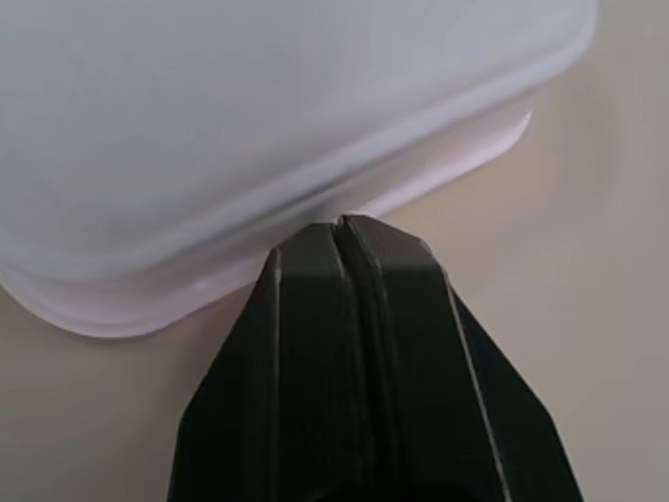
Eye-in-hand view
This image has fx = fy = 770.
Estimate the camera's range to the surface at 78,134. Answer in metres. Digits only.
0.085
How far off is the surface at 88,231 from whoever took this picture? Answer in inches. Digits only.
3.2
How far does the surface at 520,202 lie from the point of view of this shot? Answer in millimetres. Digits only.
114
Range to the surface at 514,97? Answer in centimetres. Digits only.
10.2
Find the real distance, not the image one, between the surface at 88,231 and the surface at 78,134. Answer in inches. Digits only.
0.5
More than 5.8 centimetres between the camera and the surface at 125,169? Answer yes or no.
Yes
